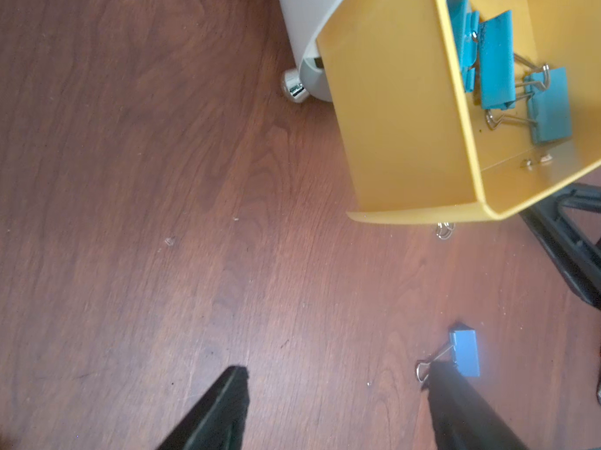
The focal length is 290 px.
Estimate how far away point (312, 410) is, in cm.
24.9
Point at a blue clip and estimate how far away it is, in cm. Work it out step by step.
Location: (550, 116)
Opposite edges: (527, 107), (568, 103)
Size in pixels = √((568 - 527)² + (107 - 103)²) = 41 px
True size ≈ 3.0 cm
Distance = focal length · true size / size in pixels = 290 · 3.0 / 41 = 21.2 cm
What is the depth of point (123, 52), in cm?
18.6
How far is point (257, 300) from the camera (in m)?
0.227
